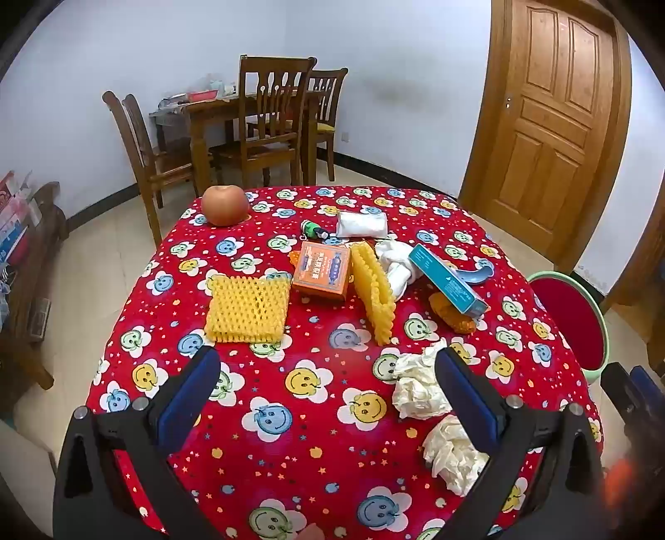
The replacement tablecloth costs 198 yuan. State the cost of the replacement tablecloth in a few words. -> 198 yuan
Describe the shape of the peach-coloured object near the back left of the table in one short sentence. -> It is round, like a ball.
How far does the folded white cloth at <360, 224> lie from the point of view of this shot in mm? Format: JSON -> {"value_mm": 338}
What's the distance from my viewpoint to the apple at <225, 205> in mm? Format: JSON -> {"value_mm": 347}
Range to the spot at <363, 356> in mm? Format: JSON -> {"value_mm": 212}
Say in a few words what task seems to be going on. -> Picking up or sorting tabletop items
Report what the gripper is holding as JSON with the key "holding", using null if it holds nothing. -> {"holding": null}
What depth does the camera see the teal-and-white box at <447, 278> at in mm? Format: JSON -> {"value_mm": 218}
